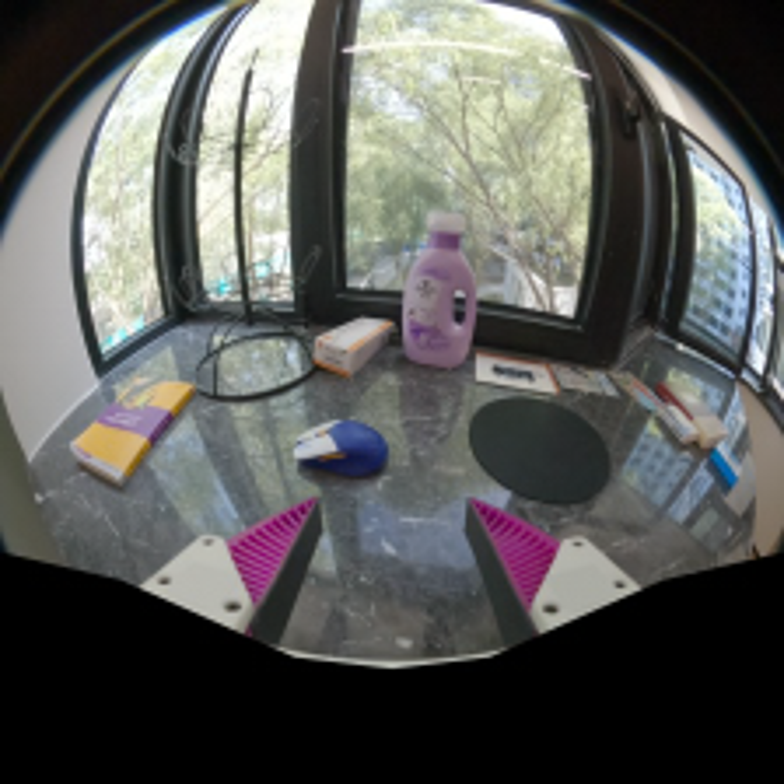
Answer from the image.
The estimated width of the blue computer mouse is 5.9 centimetres.
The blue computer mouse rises 4.1 centimetres from the work surface.
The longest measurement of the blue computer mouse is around 10.4 centimetres.
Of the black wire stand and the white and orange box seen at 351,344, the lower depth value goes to the white and orange box.
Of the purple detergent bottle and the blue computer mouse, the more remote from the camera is the purple detergent bottle.
